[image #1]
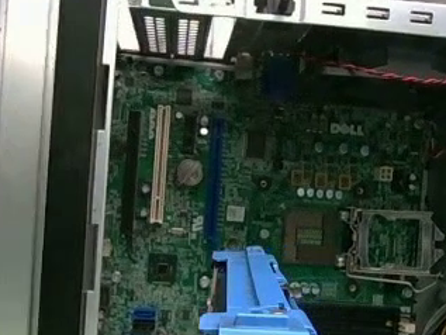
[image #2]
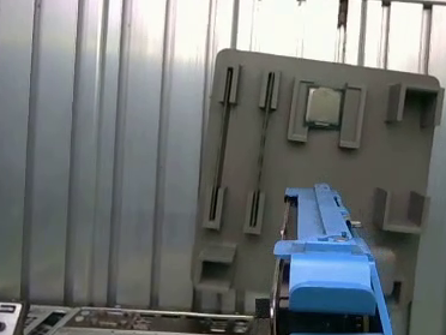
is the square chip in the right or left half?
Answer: right
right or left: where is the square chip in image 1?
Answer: right
